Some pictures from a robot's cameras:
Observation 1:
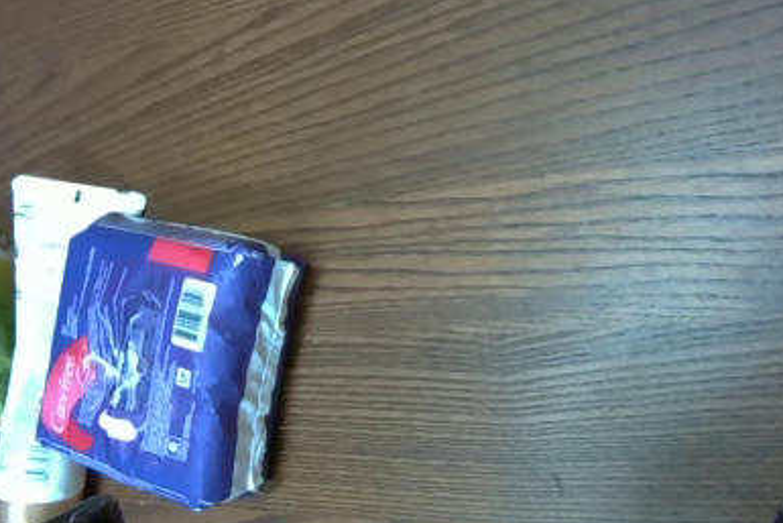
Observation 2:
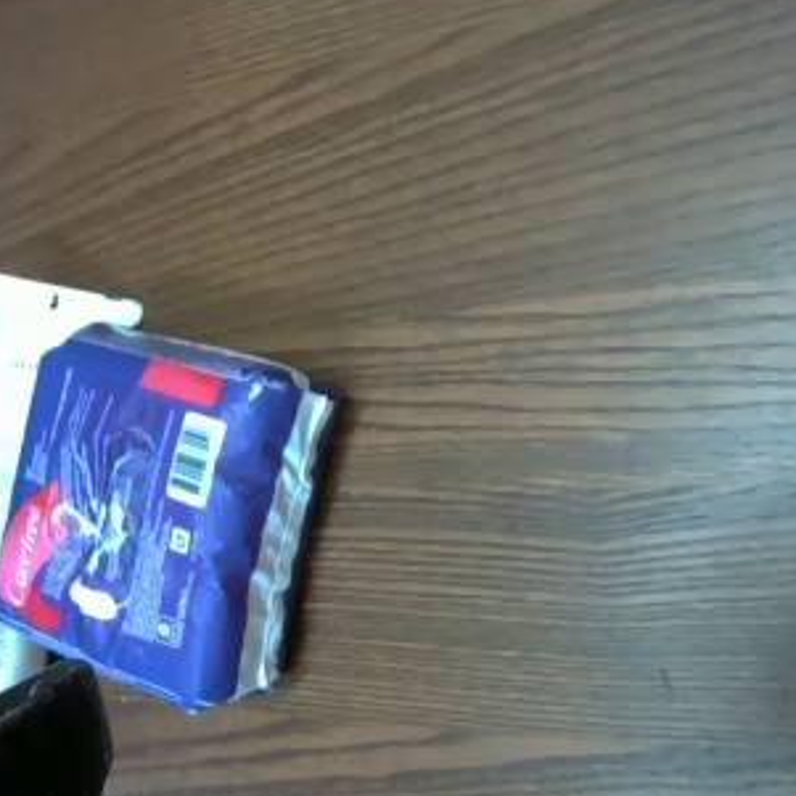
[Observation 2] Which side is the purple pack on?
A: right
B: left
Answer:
B: left
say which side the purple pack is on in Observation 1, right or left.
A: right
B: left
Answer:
B: left
